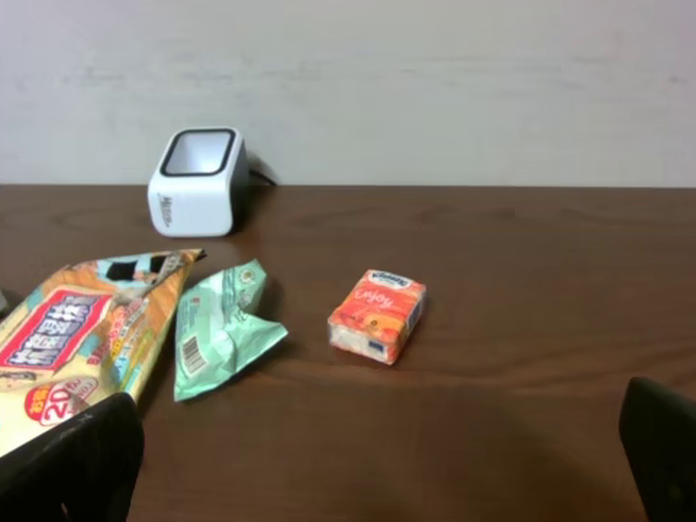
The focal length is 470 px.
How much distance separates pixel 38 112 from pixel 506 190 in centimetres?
61.3

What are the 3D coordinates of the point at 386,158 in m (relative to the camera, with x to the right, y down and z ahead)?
(0.049, -0.129, 0.594)

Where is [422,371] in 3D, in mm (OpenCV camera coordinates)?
(53, 78, 327)

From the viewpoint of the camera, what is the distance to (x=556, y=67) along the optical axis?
510mm

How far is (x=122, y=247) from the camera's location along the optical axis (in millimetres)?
511

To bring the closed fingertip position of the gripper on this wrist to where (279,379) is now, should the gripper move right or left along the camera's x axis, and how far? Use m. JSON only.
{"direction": "left", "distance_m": 0.052}

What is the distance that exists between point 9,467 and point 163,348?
31.1 cm

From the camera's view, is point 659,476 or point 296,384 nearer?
point 659,476

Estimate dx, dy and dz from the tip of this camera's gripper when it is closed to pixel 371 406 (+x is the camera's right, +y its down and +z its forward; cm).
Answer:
(1.1, 6.0, 21.1)

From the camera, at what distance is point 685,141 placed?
532 mm

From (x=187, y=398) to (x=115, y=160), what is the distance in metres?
0.449

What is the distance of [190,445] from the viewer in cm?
29.0

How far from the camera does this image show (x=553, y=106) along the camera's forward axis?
1.748 feet

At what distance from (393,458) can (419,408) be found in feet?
0.135

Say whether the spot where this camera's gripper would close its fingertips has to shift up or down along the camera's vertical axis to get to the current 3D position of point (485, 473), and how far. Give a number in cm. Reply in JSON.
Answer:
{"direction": "down", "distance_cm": 8.4}

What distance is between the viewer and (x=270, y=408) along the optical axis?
1.020 feet

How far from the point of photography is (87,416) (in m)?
0.084

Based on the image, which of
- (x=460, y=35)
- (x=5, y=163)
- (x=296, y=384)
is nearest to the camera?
(x=296, y=384)

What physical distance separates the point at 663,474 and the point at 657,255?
428 mm

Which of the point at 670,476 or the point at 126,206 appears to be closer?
the point at 670,476

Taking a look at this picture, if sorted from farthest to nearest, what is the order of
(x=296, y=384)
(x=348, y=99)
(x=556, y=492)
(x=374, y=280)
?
(x=348, y=99) > (x=374, y=280) > (x=296, y=384) > (x=556, y=492)

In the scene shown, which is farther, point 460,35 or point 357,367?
point 460,35

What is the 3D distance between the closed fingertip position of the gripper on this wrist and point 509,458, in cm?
20.7

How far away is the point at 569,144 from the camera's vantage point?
0.552 metres

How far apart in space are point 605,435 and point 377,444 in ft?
0.447

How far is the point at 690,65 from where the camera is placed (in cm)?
49.0

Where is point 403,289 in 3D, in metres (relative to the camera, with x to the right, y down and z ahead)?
(0.043, 0.021, 0.357)
